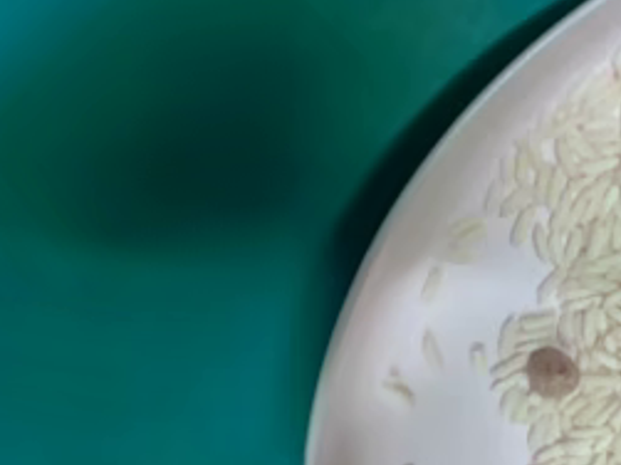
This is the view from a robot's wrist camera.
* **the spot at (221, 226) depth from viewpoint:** 14.2 cm.
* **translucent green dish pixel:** Translucent green dish not visible.
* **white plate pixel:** (369, 439)
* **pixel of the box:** Not in this picture.
